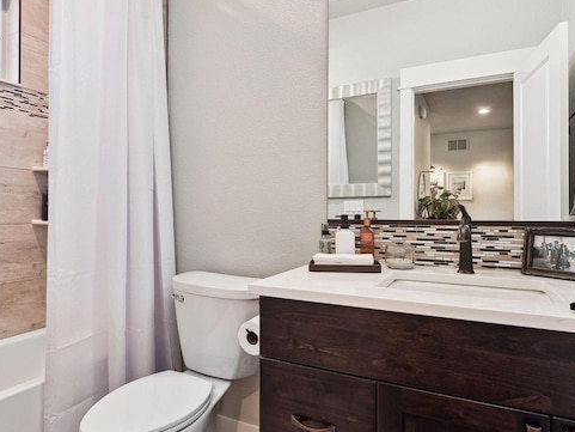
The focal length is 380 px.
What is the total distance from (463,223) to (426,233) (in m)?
0.17

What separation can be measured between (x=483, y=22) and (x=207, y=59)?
4.10 ft

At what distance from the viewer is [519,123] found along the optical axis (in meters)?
1.32

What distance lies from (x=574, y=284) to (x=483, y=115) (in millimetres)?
617

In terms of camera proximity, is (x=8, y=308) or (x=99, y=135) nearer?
(x=99, y=135)

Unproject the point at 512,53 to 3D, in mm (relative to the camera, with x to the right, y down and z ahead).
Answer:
(777, -564, 1322)

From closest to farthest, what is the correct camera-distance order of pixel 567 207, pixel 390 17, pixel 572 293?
pixel 572 293, pixel 567 207, pixel 390 17

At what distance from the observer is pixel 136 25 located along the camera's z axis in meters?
1.81

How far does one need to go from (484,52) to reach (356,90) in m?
0.47

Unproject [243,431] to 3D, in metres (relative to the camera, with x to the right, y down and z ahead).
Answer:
(-0.21, 1.02, 1.85)

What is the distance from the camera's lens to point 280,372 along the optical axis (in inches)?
45.4

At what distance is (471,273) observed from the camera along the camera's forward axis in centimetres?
132

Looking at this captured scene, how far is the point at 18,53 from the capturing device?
2052 millimetres

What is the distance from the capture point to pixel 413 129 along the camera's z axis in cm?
148

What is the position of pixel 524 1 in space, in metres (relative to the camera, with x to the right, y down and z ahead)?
(0.81, -0.73, 1.30)

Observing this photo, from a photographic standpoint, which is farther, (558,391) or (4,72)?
(4,72)

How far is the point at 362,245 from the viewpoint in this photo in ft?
4.98

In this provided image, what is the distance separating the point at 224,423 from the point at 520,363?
1494 mm

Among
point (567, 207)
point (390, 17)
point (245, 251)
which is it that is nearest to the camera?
point (567, 207)

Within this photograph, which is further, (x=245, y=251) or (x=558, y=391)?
(x=245, y=251)

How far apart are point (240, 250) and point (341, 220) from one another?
1.76ft

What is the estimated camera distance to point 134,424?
122cm

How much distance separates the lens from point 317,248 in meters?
1.67
